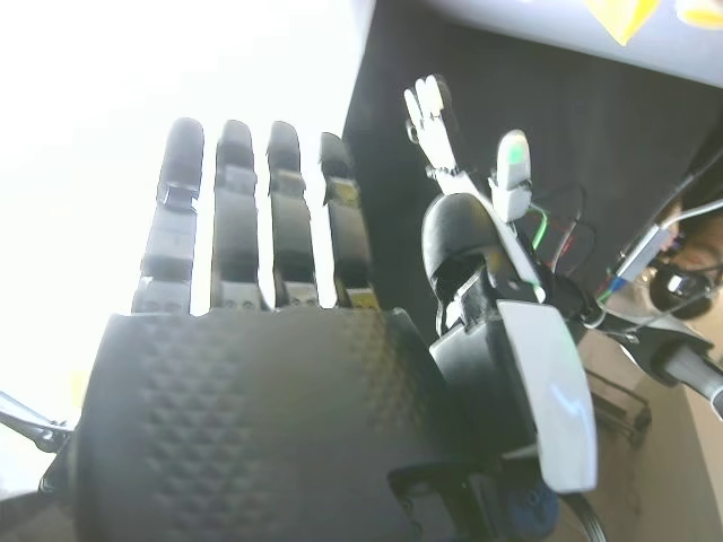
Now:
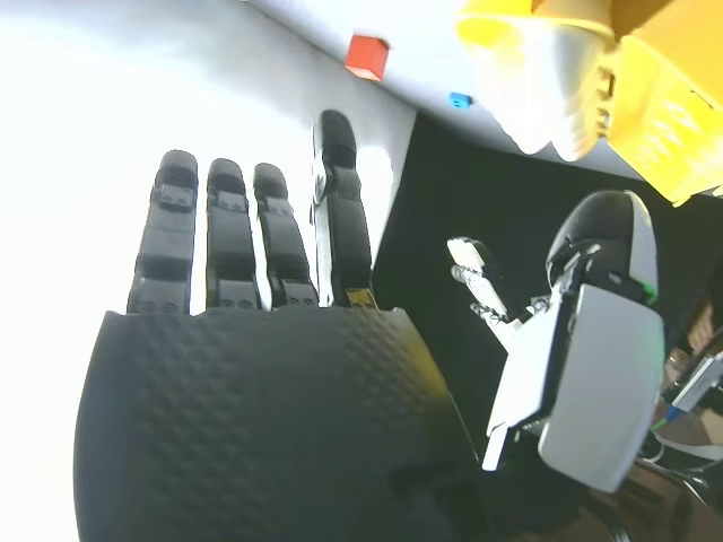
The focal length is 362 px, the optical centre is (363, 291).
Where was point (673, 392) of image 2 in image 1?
[619, 264]
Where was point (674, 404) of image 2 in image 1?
[619, 275]
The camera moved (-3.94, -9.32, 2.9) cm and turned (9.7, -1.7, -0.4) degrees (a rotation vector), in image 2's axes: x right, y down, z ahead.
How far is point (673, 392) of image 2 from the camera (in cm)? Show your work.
Match in image 1: (619, 264)
Lens distortion: too large to triangulate
Estimated depth ≈ 50.6 cm
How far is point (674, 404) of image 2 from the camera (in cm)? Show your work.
Match in image 1: (619, 275)
Lens distortion: too large to triangulate
Estimated depth ≈ 50.5 cm
